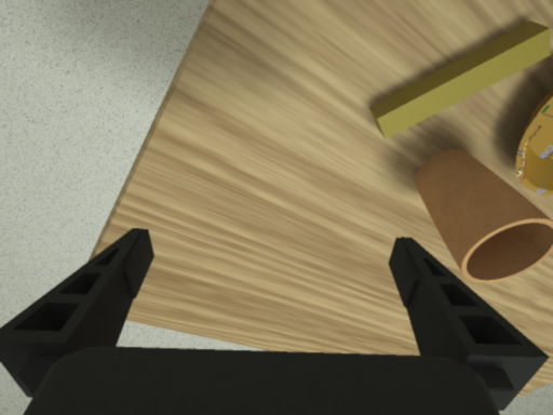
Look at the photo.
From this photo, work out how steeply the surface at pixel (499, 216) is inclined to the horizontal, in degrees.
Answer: 88 degrees
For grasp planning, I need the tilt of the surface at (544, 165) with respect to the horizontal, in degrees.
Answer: 46 degrees
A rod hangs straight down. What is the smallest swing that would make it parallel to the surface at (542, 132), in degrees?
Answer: 90 degrees
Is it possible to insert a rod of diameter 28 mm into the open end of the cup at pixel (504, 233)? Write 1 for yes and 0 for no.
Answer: 1
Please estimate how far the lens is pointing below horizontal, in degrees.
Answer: 49 degrees
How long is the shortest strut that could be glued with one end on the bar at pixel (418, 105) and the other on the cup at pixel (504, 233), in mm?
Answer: 44 mm
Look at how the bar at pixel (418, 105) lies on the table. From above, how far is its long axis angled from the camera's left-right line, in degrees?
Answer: 29 degrees
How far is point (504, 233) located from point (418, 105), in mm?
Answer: 109 mm
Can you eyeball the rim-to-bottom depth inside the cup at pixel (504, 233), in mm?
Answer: 79 mm
